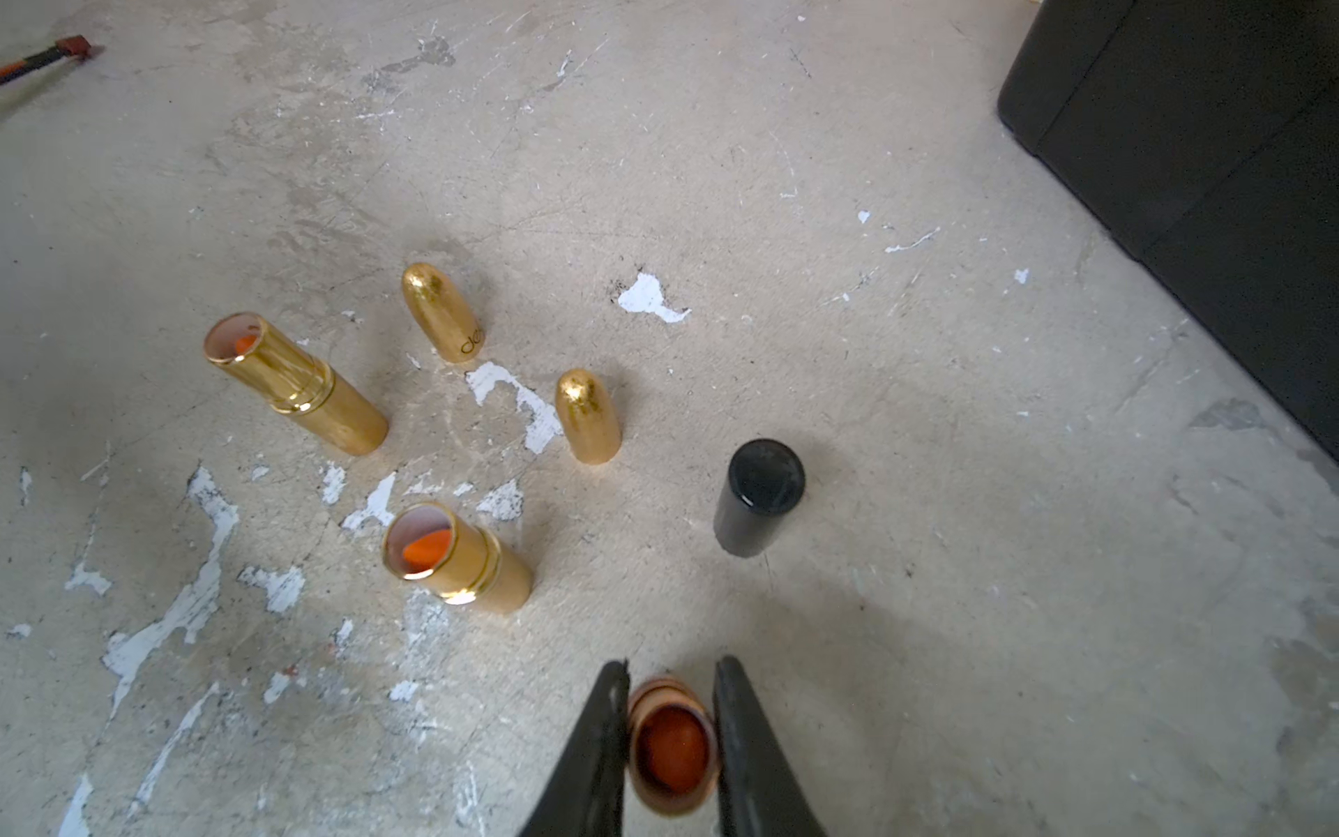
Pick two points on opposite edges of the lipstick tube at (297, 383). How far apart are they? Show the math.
Physical span ≈ 1.9 cm
Opposite edges: (278, 411), (315, 358)
Span in pixels = √((315 - 278)² + (411 - 358)²) = 65 px
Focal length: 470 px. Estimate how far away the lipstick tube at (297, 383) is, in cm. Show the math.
Distance = focal length · physical span / span in pixels = 470 · 1.9 / 65 = 13.7 cm
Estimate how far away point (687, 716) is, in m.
0.083
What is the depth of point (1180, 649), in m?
0.143
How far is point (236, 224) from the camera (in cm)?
22.8
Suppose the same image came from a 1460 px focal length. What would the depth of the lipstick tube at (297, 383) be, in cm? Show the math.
Distance = focal length · physical span / span in pixels = 1460 · 1.9 / 65 = 42.7 cm
